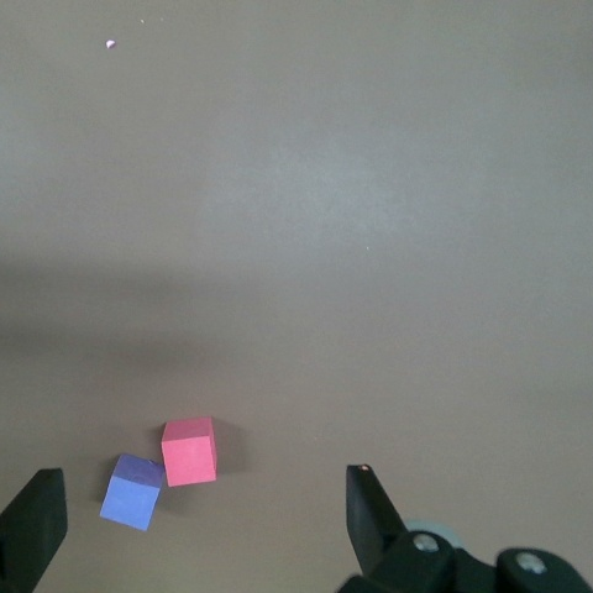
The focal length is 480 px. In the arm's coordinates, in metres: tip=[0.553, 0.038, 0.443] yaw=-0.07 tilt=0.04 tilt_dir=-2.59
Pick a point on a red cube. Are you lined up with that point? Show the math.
Red cube: pixel (190, 450)
Going straight down, the gripper lands at: (237, 296)
Offset right in the image ≈ -0.058 m
Offset up in the image ≈ -0.177 m
Image right, in the arm's axes = (cos(yaw), sin(yaw)) = (cos(-0.07), sin(-0.07)) = (0.998, -0.070)
Image up, in the arm's axes = (-sin(yaw), cos(yaw)) = (0.070, 0.998)
Move = offset right × image right + offset up × image up = -0.058 × (0.998, -0.070) + (-0.177) × (0.070, 0.998) = (-0.070, -0.173) m
New position = tip + move = (0.553, 0.038) + (-0.070, -0.173) = (0.483, -0.135) m
Distance to move = √((-0.070)² + (-0.173)²) = 0.187 m
Lined up (within 0.02 m)? 0.187 ≥ 0.02, so no
